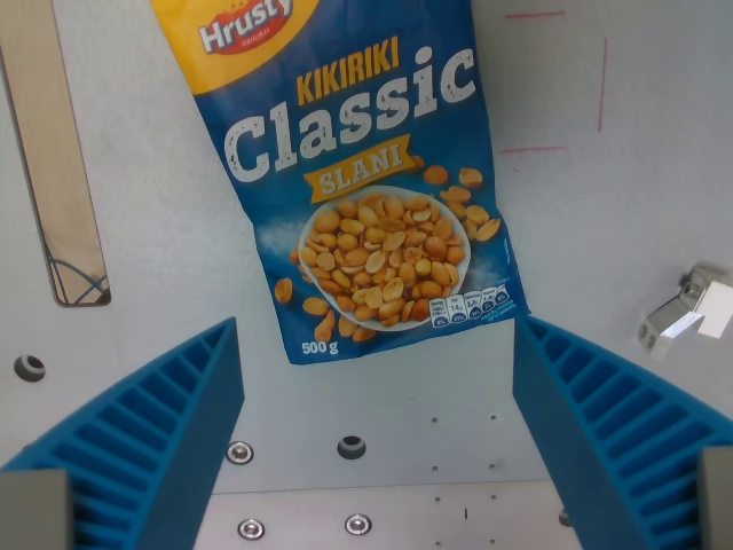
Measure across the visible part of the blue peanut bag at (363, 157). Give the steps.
Physical size ≈ 10.7 cm
Edge pixels: (232, 182), (489, 134)
Size in the image = sqrt((489 - 232)^2 + (182 - 134)^2) = 261 px
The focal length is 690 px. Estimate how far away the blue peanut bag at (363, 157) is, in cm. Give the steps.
Depth = focal length * physical size / size in the image = 690 * 10.7 / 261 = 28.3 cm
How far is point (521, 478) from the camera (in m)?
0.37
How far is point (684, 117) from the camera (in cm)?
29.2
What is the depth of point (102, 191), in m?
0.30
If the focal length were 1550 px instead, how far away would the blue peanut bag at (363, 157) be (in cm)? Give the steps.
Depth = focal length * physical size / size in the image = 1550 * 10.7 / 261 = 63.5 cm
